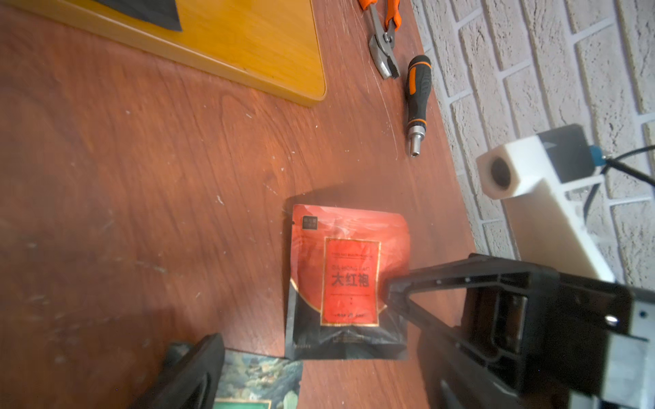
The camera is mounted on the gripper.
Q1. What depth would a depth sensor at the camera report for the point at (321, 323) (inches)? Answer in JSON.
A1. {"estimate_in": 5.6}

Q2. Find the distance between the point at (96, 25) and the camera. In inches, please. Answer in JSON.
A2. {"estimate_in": 3.7}

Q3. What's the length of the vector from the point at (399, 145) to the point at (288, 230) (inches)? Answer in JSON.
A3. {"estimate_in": 8.3}

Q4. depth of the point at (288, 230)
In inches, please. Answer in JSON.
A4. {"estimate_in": 5.9}

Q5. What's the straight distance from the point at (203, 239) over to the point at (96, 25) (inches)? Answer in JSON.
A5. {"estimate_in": 3.7}

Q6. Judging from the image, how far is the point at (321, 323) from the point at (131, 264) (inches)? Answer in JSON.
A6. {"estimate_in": 4.0}

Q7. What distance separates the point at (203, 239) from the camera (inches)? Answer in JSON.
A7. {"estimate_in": 4.5}

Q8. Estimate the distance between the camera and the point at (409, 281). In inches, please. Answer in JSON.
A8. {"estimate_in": 5.8}

